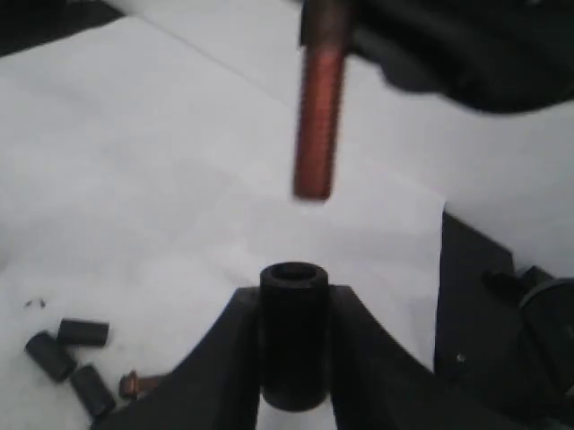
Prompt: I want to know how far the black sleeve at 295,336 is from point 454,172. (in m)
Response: 0.625 metres

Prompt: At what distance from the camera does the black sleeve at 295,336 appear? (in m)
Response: 0.103 metres

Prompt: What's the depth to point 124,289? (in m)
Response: 0.381 metres

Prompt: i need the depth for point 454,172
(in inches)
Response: 26.5 inches

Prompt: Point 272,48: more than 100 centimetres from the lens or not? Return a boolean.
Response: False

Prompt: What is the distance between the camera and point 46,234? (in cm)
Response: 38.8 centimetres

